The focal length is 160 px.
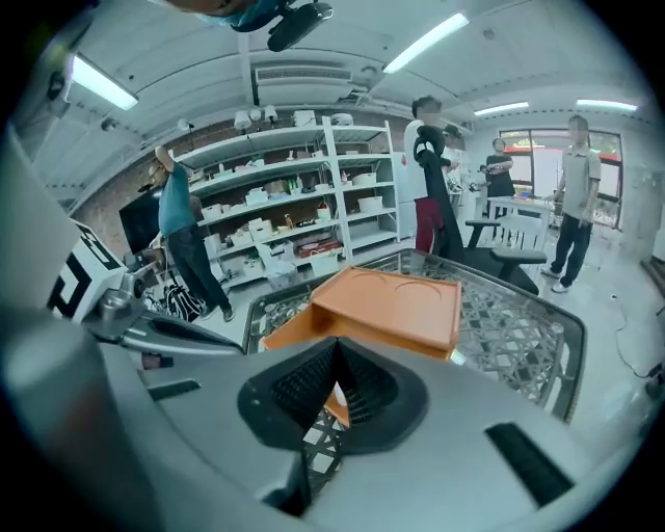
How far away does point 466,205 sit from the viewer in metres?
3.301

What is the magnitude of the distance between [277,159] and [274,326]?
259.4 centimetres

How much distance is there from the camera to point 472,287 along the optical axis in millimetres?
348

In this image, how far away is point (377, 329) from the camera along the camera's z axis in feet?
0.711

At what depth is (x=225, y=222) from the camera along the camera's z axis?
6.914 feet

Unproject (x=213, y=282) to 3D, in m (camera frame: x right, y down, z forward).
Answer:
(-1.288, 0.216, 1.378)

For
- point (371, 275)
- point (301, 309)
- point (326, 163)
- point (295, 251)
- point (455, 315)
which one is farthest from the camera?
point (295, 251)

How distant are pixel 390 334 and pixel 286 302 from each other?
0.321 m

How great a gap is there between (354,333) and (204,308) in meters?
2.189

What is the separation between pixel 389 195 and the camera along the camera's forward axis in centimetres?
247.5

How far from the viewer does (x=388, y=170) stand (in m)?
2.296

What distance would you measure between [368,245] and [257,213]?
1.921 meters

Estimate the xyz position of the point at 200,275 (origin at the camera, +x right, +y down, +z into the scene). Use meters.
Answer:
(-1.373, 0.145, 1.271)

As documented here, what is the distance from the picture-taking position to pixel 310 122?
1626 millimetres

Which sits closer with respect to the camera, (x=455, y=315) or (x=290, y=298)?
(x=455, y=315)

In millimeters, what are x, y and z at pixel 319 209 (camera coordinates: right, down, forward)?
(-250, -732, 2134)

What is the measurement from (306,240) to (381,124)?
2.770m

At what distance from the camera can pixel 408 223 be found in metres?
2.623

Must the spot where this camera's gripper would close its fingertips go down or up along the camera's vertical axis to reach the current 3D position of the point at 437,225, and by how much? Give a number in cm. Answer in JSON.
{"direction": "up", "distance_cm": 23.9}

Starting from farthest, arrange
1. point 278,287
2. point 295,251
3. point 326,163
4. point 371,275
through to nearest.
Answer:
point 295,251 → point 326,163 → point 278,287 → point 371,275

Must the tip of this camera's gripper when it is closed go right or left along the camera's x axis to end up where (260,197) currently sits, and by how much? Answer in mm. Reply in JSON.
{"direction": "left", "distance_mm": 903}

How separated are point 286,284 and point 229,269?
1244 millimetres

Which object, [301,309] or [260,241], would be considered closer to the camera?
[301,309]

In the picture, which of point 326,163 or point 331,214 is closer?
point 326,163

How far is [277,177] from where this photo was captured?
2.185m

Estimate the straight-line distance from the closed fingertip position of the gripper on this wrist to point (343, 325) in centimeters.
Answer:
21.1

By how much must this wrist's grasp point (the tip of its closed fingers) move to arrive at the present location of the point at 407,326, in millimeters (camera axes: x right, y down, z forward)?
(106, 39, 95)
